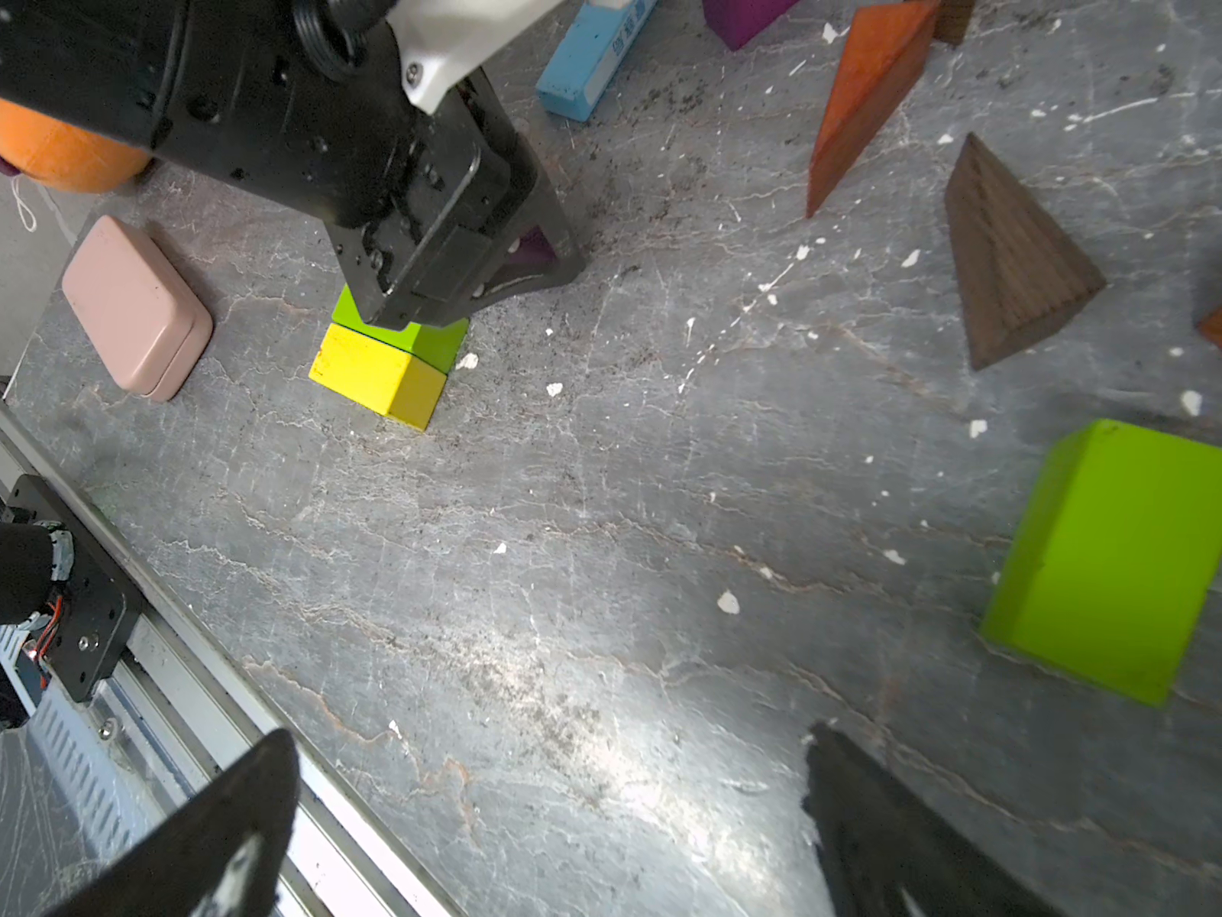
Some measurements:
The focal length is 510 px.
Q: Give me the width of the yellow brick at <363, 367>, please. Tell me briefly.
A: Close to 1.1 inches.
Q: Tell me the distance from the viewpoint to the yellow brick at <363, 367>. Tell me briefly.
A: Its depth is about 9.7 inches.
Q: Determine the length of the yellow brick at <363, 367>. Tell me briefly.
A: It measures roughly 2.5 inches.
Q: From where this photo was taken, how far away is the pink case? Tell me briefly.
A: Its depth is about 13.4 inches.
